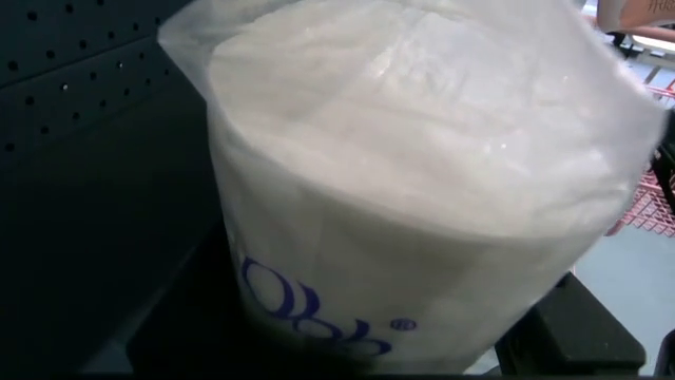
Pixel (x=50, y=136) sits 25.9 cm from the camera.
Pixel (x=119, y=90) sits 29.9 cm from the camera.
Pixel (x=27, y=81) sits 23.5 cm from the camera.
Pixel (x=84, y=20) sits 25.3 cm from the camera.
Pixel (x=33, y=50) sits 23.1 cm from the camera.
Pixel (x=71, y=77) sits 25.9 cm from the camera.
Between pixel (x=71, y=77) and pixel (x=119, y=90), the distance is 4.2 cm.
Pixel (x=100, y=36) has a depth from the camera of 26.8 cm.
